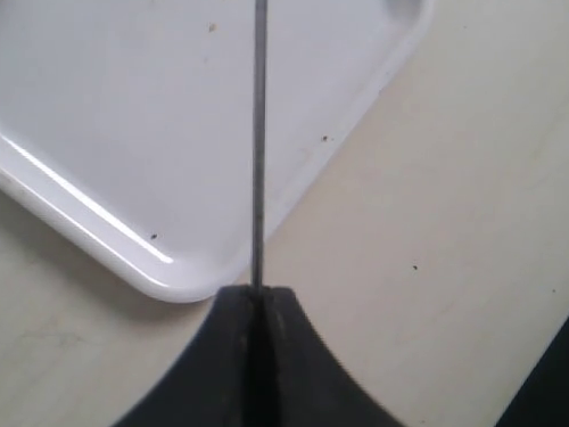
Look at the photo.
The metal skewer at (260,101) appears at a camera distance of 24.5 centimetres.
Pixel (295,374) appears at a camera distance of 8.4 centimetres.
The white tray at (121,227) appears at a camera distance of 22.8 centimetres.
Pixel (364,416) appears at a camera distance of 7.5 centimetres.
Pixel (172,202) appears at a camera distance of 23.6 centimetres.
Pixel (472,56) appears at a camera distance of 28.1 centimetres.
